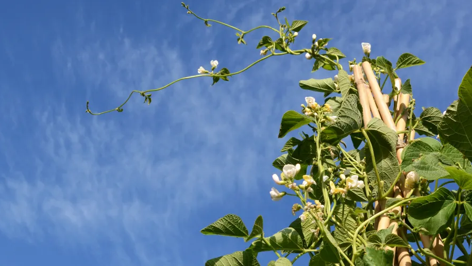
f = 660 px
Q1. Tell me if the bamboo cane at (378, 96) is wider than 2.5 cm.
A1. No.

